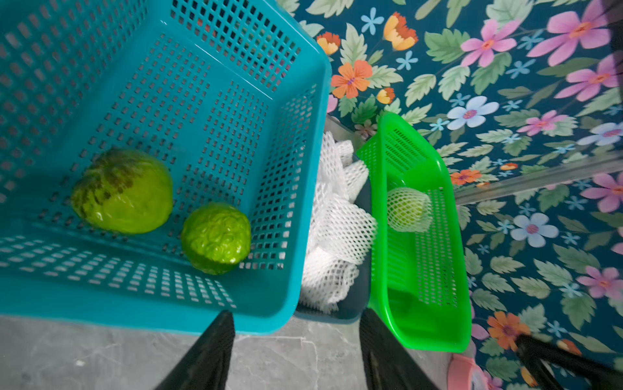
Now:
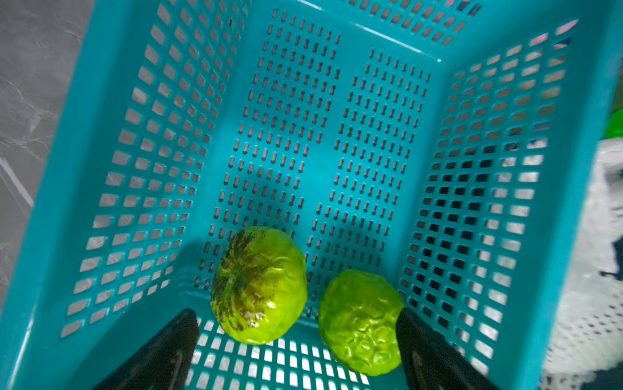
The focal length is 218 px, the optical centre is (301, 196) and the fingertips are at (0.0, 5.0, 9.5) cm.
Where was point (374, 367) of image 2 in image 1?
[222, 249]
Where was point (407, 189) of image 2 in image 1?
[255, 167]
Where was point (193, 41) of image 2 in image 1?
[87, 19]
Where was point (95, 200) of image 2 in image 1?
out of view
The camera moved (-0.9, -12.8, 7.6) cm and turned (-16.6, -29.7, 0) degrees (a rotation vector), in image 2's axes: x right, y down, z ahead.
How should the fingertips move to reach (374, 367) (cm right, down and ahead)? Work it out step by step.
Same point in image 1: (222, 249)
Lens distortion: small
Corrected for the turn = (222, 249) rotated by (16.6, 29.7, 0) degrees = (340, 183)
Disparity in y = 183 − 367 = -184 px
Pixels from centre = 183 − 196 = -13 px
Depth = (focal length × move down − pixels from centre × move ahead) / disparity = (218 × (-12.8) − (-13) × 7.6) / (-184) = (-2790.4 − (-98.8)) / (-184) = -2691.6 / (-184) = 14.6 cm
Right of the camera ≈ 4.9 cm
Down from the camera ≈ 10.7 cm
Offset = (right, down, depth) − fingertips = (4.9, 10.7, 14.6) − (0.0, 5.0, 9.5) = (4.9, 5.7, 5.1) cm
Between the fingers? no
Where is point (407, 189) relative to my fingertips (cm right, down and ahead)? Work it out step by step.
Same point in image 1: (255, 167)
Lens distortion: small
Corrected for the turn = (255, 167) rotated by (16.6, 29.7, 0) degrees = (373, 95)
Disparity in y = 95 − 189 = -94 px
Pixels from centre = 95 − 196 = -101 px
Depth = (focal length × move down − pixels from centre × move ahead) / disparity = (218 × (-12.8) − (-101) × 7.6) / (-94) = (-2790.4 − (-767.6)) / (-94) = -2022.8 / (-94) = 21.5 cm
Right of the camera = (x − centre x) × depth / focal length = (407 − 301) × 21.5 / 218 = 10.5 cm
Down from the camera = (y − centre y) × depth / focal length = (189 − 196) × 21.5 / 218 = -0.7 cm
Offset = (right, down, depth) − fingertips = (10.5, -0.7, 21.5) − (0.0, 5.0, 9.5) = (10.5, -5.7, 12.0) cm
Between the fingers? no
